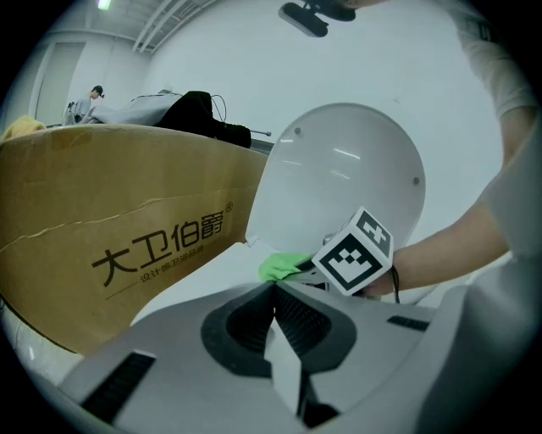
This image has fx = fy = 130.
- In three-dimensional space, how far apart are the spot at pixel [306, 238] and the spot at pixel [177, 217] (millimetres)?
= 295
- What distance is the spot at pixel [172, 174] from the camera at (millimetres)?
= 193
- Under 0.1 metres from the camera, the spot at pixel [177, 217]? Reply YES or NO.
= NO.
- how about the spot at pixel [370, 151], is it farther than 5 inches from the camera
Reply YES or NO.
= YES.
